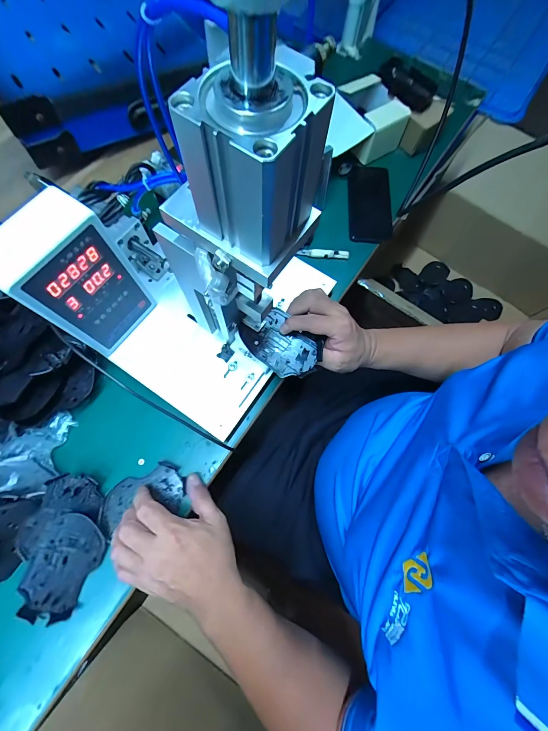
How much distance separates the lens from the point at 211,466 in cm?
40.9

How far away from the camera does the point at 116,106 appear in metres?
0.485

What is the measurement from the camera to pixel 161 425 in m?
0.425

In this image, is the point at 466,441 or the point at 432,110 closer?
the point at 466,441

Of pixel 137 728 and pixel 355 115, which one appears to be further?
pixel 355 115

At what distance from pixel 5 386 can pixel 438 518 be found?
1.577ft

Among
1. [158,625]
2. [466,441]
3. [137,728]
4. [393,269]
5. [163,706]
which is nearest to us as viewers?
[466,441]

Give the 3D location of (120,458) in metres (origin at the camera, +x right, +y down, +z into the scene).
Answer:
(-0.214, 0.130, 0.413)

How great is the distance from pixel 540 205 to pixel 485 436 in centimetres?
78.5

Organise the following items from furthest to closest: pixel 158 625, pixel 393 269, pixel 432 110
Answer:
pixel 393 269, pixel 432 110, pixel 158 625

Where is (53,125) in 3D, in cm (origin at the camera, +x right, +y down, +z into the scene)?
(-33.7, -36.6, 45.2)

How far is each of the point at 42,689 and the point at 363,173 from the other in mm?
896

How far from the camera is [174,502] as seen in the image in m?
0.396

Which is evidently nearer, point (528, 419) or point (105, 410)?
point (528, 419)

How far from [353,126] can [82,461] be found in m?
0.765

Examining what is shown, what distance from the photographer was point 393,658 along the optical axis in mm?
200

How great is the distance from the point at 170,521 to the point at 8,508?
19.3cm

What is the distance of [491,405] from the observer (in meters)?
0.270

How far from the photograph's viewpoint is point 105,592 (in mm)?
371

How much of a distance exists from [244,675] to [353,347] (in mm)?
385

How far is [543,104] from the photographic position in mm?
824

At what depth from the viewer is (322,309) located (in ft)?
1.311

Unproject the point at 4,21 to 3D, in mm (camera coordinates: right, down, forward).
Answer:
(-566, -722, 620)
